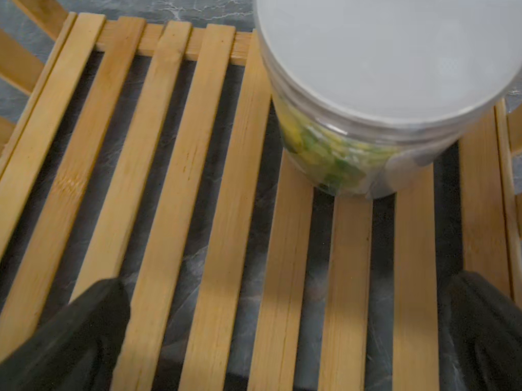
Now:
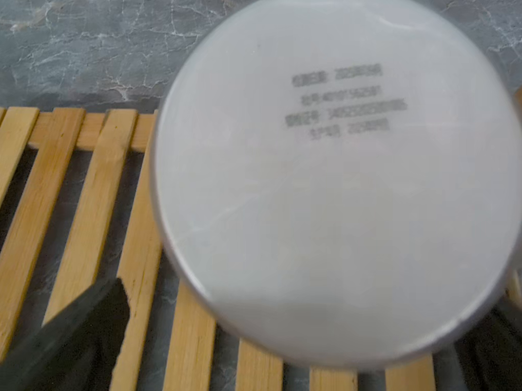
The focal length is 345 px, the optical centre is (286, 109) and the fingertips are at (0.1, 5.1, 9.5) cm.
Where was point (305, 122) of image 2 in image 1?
out of view
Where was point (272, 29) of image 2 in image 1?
out of view
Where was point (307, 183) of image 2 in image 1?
[371, 21]
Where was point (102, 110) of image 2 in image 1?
[160, 22]
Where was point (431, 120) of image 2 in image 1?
out of view
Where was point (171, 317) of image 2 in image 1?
[215, 193]
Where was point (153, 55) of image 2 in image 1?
out of view
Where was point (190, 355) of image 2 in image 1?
[234, 209]
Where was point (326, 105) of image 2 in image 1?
out of view
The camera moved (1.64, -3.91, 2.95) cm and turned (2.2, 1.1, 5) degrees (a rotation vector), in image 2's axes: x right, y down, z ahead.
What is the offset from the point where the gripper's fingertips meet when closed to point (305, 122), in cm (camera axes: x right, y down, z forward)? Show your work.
In image 1: out of view, so can't triangulate
Estimated depth: about 8.2 cm
Right of the camera = (x - centre x) * depth / focal length = (305 - 286) * 8.2 / 345 = 0.5 cm
Down from the camera = (y - centre y) * depth / focal length = (122 - 109) * 8.2 / 345 = 0.3 cm
From the fingertips = (right, down, depth) - fingertips = (0.5, 0.3, 8.2) - (0.1, 5.1, 9.5) = (0.4, -4.8, -1.3) cm
Between the fingers? no
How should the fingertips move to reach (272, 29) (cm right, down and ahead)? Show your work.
In image 1: out of view, so can't triangulate
Estimated depth: about 9.5 cm
Right of the camera = (x - centre x) * depth / focal length = (272 - 286) * 9.5 / 345 = -0.4 cm
Down from the camera = (y - centre y) * depth / focal length = (29 - 109) * 9.5 / 345 = -2.2 cm
From the fingertips = (right, down, depth) - fingertips = (-0.4, -2.2, 9.5) - (0.1, 5.1, 9.5) = (-0.5, -7.3, 0.0) cm
Between the fingers? no
